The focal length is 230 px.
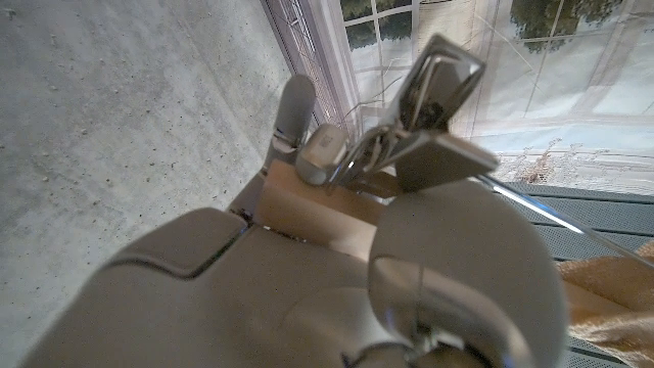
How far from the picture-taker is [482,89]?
550 mm

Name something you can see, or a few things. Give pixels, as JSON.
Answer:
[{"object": "metal clip", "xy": [434, 83]}]

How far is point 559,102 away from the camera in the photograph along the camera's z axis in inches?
19.48

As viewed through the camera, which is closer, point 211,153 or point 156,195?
point 156,195

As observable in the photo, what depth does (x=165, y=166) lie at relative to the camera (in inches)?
19.05

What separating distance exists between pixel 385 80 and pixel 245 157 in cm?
47.5

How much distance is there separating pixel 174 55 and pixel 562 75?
80.7 cm

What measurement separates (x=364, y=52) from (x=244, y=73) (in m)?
0.354

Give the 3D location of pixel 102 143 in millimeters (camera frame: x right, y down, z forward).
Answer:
(-387, -75, 385)

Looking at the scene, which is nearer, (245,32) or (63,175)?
(63,175)

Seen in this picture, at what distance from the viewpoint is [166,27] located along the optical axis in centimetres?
46.5

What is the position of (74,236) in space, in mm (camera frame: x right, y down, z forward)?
(-408, 66, 361)

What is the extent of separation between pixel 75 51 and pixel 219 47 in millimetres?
300

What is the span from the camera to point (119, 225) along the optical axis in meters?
0.415

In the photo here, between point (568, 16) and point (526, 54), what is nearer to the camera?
point (568, 16)

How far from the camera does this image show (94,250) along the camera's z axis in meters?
0.385

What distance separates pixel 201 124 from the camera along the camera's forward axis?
1.831ft

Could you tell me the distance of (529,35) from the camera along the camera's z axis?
1.506 feet
